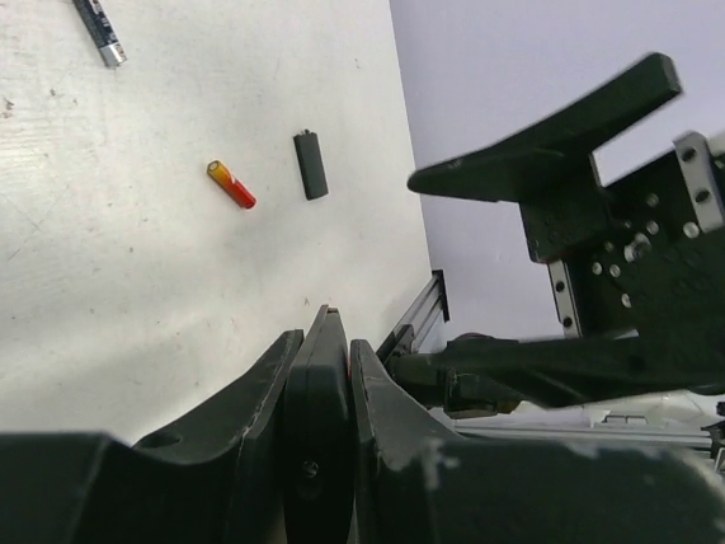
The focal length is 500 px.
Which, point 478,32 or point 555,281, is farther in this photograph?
point 478,32

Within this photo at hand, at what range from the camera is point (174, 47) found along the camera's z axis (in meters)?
0.300

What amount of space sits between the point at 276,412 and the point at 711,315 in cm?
17.9

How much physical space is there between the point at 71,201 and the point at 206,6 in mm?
181

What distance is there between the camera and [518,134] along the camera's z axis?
249 millimetres

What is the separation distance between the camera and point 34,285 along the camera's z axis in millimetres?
205

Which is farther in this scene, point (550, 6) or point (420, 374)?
point (550, 6)

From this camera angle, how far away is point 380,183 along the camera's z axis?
0.626 m

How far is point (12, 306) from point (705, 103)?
0.775m

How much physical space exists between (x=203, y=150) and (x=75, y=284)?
129 millimetres

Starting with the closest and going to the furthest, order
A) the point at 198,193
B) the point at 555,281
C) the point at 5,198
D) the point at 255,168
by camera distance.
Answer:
the point at 5,198 < the point at 555,281 < the point at 198,193 < the point at 255,168

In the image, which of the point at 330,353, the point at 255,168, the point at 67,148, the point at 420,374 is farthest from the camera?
the point at 420,374

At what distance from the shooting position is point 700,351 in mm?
187

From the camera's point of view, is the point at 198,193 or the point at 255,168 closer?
the point at 198,193

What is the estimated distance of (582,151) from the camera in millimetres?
250

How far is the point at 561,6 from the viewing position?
682mm

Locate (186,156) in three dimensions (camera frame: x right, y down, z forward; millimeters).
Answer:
(-107, -70, 301)

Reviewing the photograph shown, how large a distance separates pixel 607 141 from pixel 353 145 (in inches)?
13.54

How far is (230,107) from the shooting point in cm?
34.7

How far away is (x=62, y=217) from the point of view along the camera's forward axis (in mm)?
220

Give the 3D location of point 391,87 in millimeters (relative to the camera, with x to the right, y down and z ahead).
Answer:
(40, -257, 705)

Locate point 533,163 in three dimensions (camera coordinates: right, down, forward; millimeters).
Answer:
(86, -54, 254)

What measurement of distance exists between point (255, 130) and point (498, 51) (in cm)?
48.9
